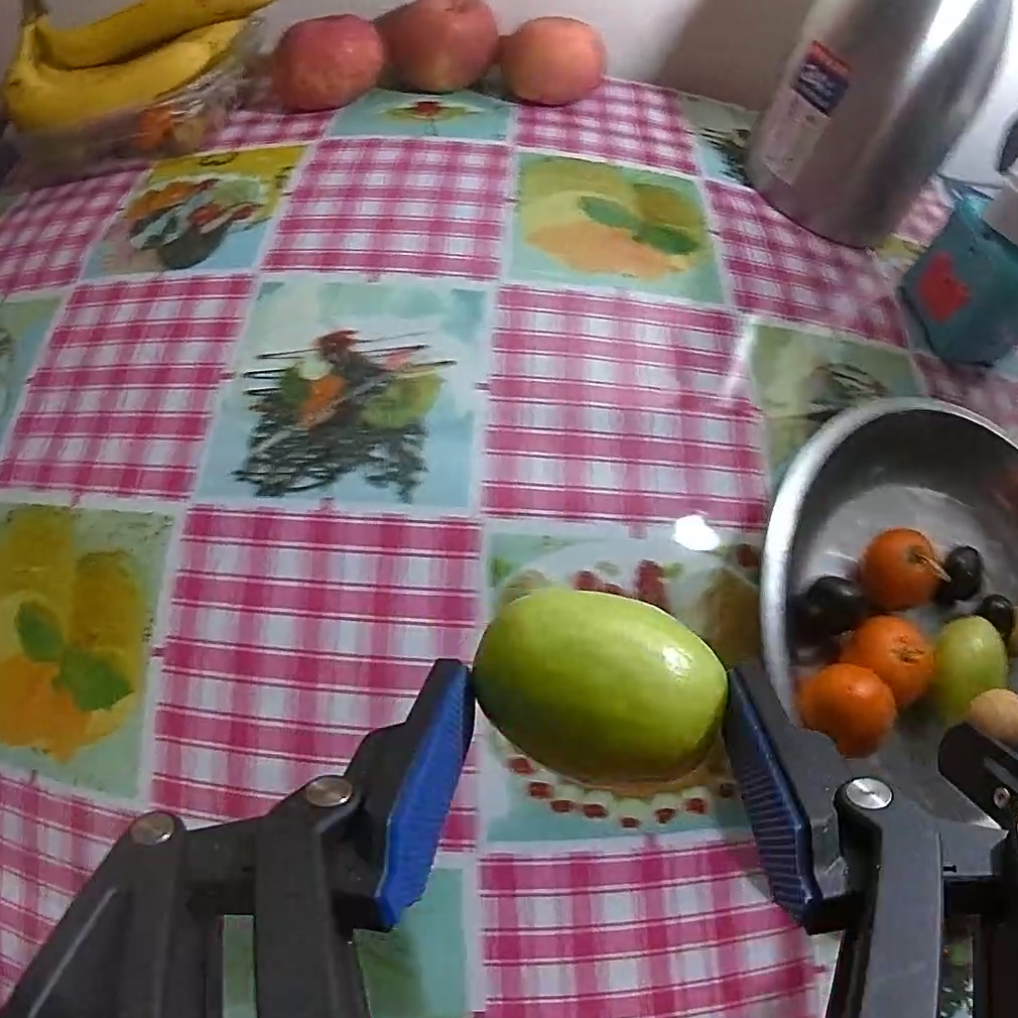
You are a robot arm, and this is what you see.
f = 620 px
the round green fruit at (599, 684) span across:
4.5 centimeters
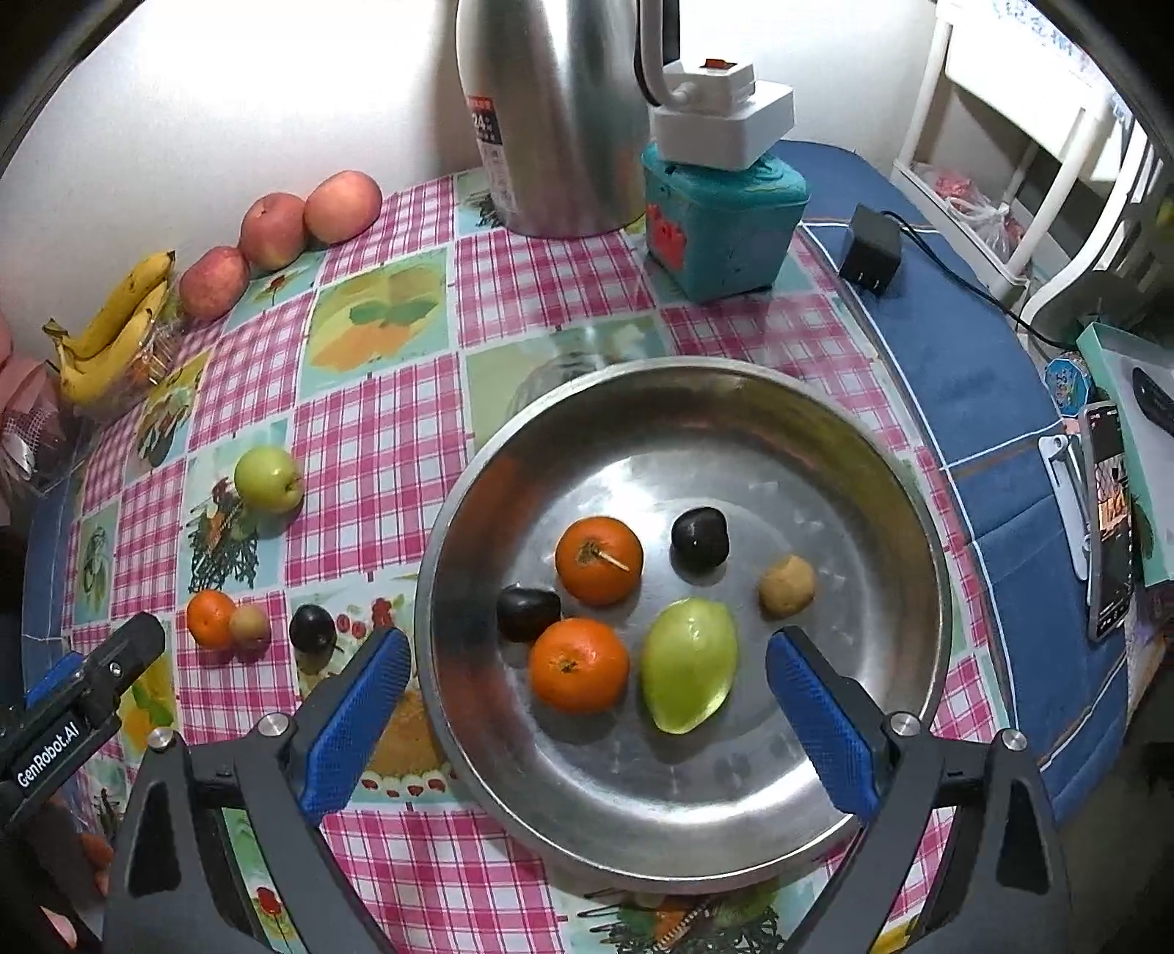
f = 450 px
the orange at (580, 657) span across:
3.8 centimeters
